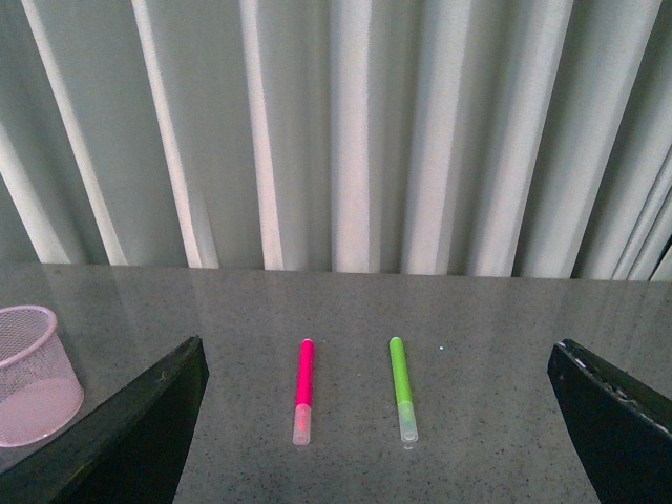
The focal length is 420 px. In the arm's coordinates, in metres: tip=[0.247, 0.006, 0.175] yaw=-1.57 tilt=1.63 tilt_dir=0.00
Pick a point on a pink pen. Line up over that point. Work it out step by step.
Pink pen: at (305, 383)
Going straight down, the gripper lands: below the image
Gap right in the image: about -0.048 m
Gap up in the image: about 0.251 m
Image right, in the arm's axes = (cos(yaw), sin(yaw)) = (cos(-1.57), sin(-1.57)) = (0.001, -1.000)
Image up, in the arm's axes = (-sin(yaw), cos(yaw)) = (1.000, 0.001)
Move = gap right * image right + gap up * image up = -0.048 * (0.001, -1.000) + 0.251 * (1.000, 0.001) = (0.251, 0.048) m
Target = tip + move = (0.247, 0.006) + (0.251, 0.048) = (0.498, 0.054) m
Length of the move = sqrt(0.251^2 + 0.048^2) = 0.256 m
Lined up before the move (within 0.02 m)? 0.256 >= 0.02, so no
